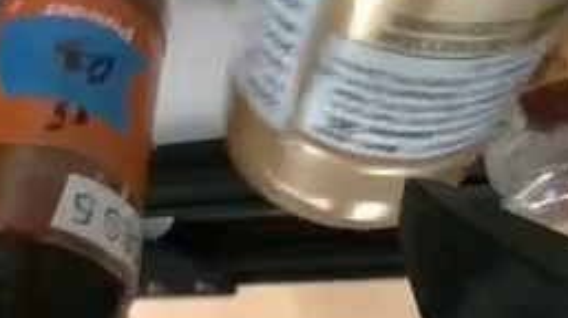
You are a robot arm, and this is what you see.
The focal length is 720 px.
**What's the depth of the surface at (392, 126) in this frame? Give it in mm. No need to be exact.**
133

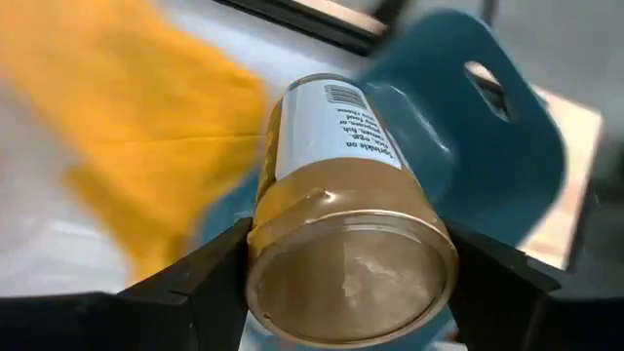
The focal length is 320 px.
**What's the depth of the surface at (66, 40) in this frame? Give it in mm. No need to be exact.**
246

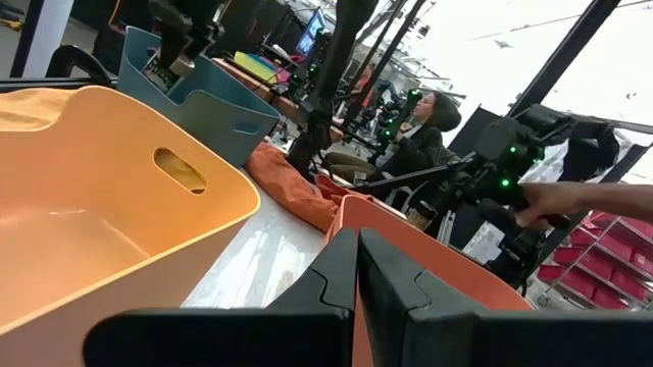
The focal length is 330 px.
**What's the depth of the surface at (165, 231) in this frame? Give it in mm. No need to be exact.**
304

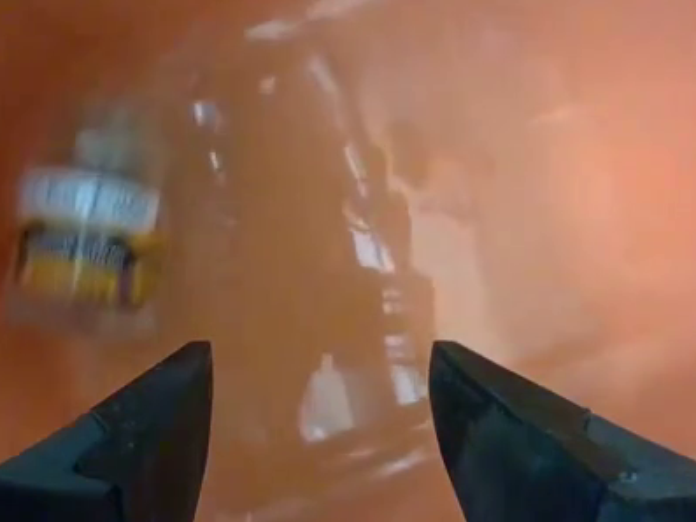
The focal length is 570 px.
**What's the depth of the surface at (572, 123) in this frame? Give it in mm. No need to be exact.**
191

